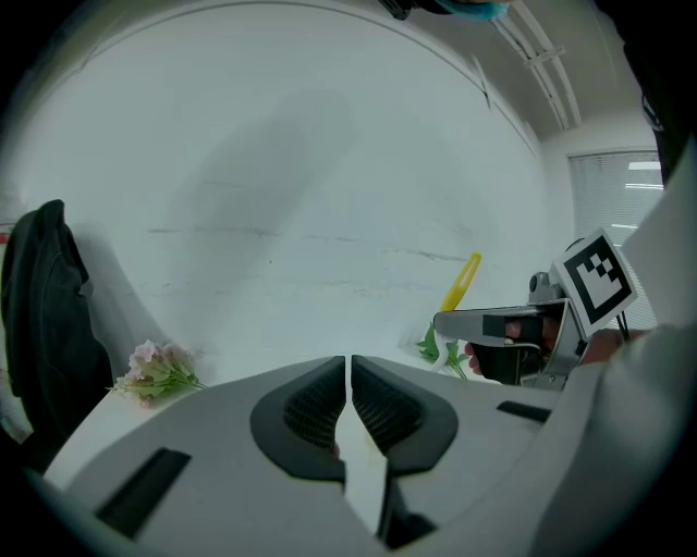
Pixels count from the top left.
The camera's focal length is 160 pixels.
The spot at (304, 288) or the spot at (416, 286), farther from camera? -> the spot at (416, 286)
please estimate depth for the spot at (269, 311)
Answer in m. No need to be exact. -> 0.38 meters
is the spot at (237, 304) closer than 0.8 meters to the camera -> yes
